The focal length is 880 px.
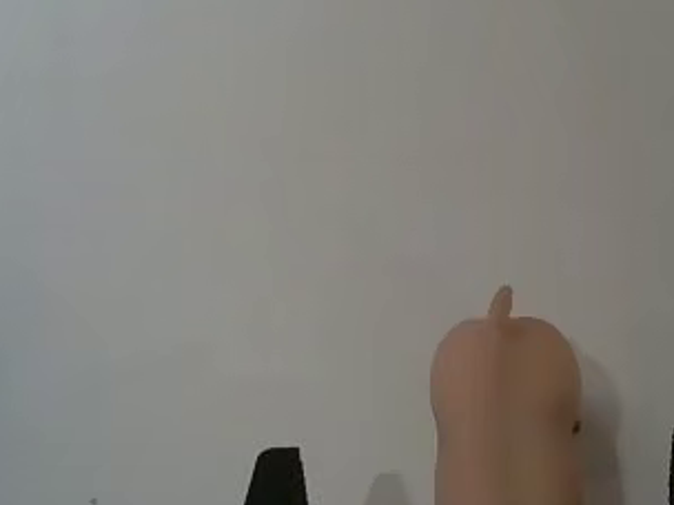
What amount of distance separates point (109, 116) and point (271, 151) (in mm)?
58

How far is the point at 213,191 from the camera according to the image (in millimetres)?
258

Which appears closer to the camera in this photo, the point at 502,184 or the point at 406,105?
the point at 502,184

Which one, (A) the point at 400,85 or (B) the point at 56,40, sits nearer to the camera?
(A) the point at 400,85

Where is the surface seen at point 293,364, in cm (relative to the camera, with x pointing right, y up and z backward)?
(-1.0, -2.8, -22.6)

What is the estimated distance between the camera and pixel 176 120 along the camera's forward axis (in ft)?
0.898

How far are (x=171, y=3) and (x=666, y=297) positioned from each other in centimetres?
18.7

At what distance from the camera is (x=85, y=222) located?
267 millimetres

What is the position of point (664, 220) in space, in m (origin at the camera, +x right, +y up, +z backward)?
(0.082, 0.008, -0.211)

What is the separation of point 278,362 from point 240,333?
0.046ft

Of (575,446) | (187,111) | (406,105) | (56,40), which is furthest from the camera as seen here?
(56,40)

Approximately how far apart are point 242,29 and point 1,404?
13.1 centimetres

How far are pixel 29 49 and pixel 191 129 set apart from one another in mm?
75

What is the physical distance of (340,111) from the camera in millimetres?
256

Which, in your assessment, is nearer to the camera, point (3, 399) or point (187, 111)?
point (3, 399)

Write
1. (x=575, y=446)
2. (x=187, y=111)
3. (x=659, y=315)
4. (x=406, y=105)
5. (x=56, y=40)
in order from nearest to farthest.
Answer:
1. (x=575, y=446)
2. (x=659, y=315)
3. (x=406, y=105)
4. (x=187, y=111)
5. (x=56, y=40)

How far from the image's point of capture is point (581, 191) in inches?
8.71

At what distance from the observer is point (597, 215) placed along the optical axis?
217 mm

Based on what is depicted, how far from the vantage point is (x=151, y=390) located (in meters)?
0.235

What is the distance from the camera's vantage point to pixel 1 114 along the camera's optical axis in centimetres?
29.6

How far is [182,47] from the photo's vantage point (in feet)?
0.940

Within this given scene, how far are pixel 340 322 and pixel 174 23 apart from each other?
0.410ft

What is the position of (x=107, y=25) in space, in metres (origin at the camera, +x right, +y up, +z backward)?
(-0.075, 0.075, -0.300)
